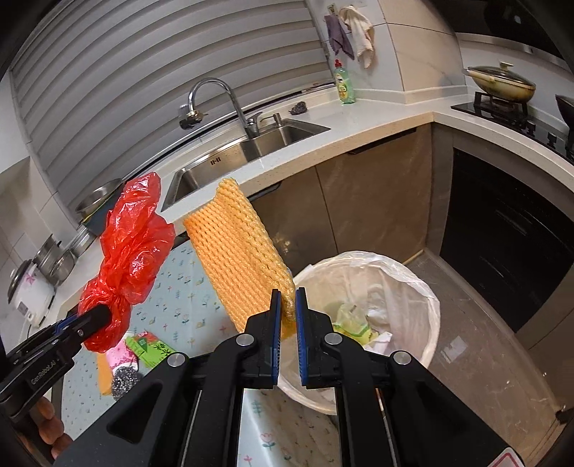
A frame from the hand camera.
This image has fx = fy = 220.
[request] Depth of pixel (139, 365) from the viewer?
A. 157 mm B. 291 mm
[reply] B.
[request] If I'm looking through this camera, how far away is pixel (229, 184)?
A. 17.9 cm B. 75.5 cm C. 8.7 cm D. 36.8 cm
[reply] A.
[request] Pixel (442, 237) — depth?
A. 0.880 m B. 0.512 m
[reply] A.
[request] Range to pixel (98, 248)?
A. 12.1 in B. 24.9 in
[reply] B.
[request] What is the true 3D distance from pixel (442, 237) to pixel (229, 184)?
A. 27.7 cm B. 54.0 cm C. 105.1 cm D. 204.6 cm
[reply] C.
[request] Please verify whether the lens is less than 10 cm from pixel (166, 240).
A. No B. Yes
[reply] A.
